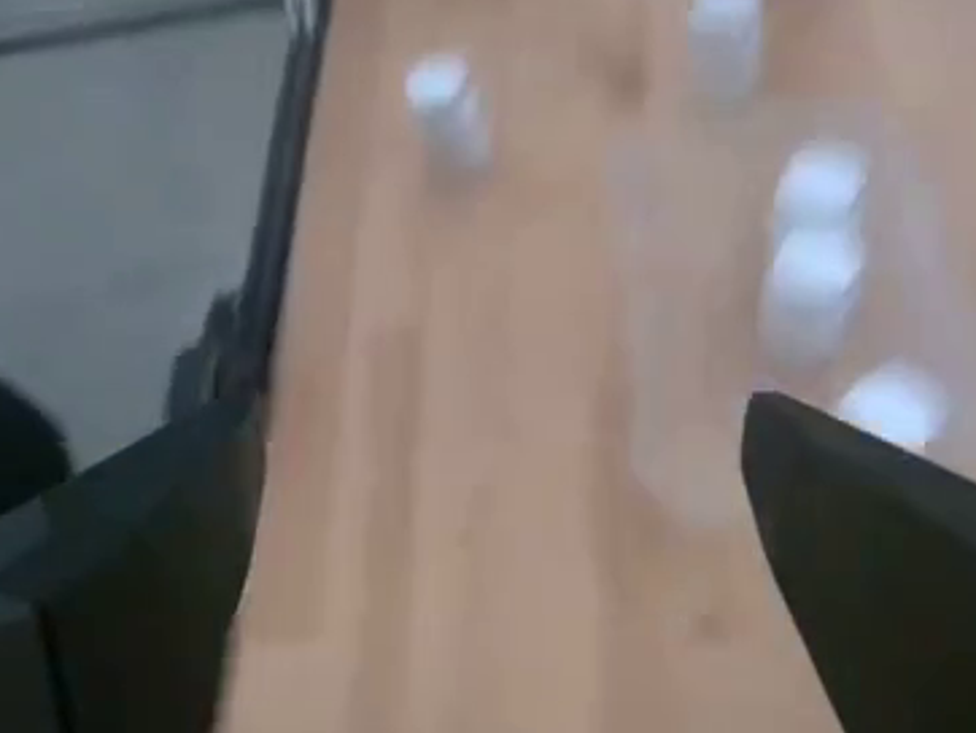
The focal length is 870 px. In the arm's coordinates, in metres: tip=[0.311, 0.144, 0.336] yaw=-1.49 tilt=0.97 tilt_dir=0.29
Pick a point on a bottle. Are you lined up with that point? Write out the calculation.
Bottle: pixel (448, 117)
Spot straight below the gripper: (667, 719)
Error right in the picture ≈ -0.078 m
Error up in the picture ≈ 0.320 m
Picture right, in the arm's axes = (cos(yaw), sin(yaw)) = (cos(-1.49), sin(-1.49)) = (0.081, -0.997)
Picture up, in the arm's axes = (-sin(yaw), cos(yaw)) = (0.997, 0.081)
Move = error right × picture right + error up × picture up = -0.078 × (0.081, -0.997) + 0.320 × (0.997, 0.081) = (0.313, 0.104) m
Target = tip + move = (0.311, 0.144) + (0.313, 0.104) = (0.624, 0.248) m
Distance to move = √(0.313² + 0.104²) = 0.330 m
Lined up (within 0.02 m)? 0.330 ≥ 0.02, so no
